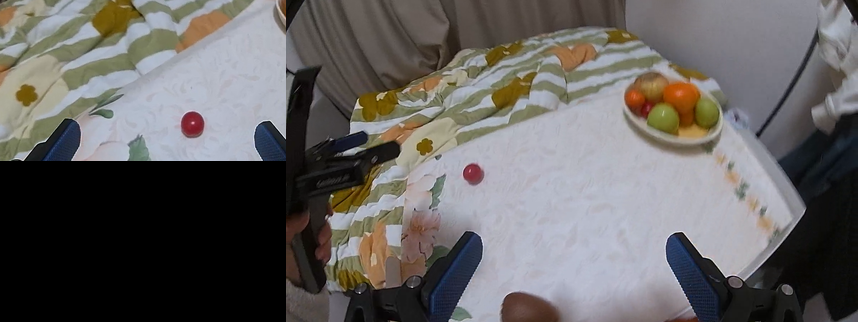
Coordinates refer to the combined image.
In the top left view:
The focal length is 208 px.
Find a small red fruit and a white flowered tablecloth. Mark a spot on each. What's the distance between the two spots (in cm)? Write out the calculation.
Small red fruit: pixel (193, 123), depth ≈ 25.6 cm
White flowered tablecloth: pixel (254, 99), depth ≈ 30.0 cm
Offset in the image plane ≈ 10.4 cm
Depth offset = 30.0 − 25.6 = 4.4 cm
Straight-line distance = √(offset in the image plane² + depth offset²) = √(10.4² + 4.4²) = 11.3 cm
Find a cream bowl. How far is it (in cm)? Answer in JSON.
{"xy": [284, 19], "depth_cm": 37.9}
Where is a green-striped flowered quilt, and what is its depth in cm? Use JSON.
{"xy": [35, 44], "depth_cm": 64.4}
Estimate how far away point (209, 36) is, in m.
0.42
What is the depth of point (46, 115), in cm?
47.7
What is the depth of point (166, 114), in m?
0.29
